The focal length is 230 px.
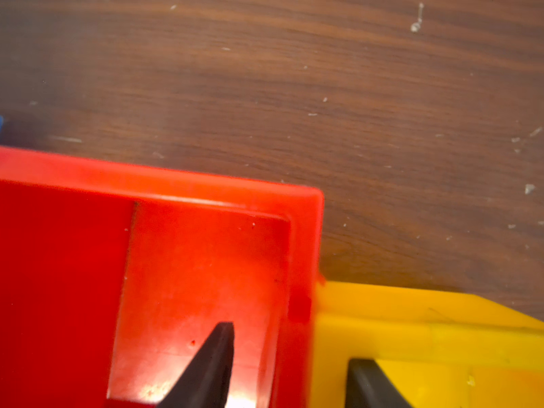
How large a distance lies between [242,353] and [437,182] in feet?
0.55

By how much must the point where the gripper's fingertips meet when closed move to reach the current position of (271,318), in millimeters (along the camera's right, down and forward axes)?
(0, 17, 50)

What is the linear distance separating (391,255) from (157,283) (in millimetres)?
155

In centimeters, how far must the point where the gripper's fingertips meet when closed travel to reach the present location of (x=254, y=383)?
7.3

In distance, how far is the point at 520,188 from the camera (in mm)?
159

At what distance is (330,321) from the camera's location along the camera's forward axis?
0.07 meters

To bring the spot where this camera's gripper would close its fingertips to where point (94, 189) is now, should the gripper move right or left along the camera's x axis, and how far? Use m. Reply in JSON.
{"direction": "left", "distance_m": 0.054}

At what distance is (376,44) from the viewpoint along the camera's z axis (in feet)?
0.55

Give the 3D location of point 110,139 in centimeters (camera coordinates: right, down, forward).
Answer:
(-11.2, -4.2, 15.8)

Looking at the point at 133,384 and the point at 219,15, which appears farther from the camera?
the point at 219,15

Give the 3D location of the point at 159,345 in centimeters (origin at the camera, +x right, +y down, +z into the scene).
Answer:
(-7.2, 8.4, 14.4)

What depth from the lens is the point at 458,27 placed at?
0.555 feet

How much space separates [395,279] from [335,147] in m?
0.09

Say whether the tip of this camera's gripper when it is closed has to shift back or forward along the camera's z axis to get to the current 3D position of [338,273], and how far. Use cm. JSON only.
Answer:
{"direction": "forward", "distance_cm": 5.6}

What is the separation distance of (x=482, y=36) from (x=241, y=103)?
0.18 meters

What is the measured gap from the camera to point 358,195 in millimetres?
157

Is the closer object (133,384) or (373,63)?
(133,384)

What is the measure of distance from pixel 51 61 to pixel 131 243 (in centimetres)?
13.6

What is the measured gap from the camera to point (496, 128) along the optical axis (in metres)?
0.16

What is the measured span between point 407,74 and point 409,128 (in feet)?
0.12

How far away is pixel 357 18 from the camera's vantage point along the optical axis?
0.17m

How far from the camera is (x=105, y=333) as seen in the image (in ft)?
0.45

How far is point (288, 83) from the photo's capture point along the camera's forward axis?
0.16m

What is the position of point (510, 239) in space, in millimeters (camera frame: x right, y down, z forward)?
(162, 23, 155)
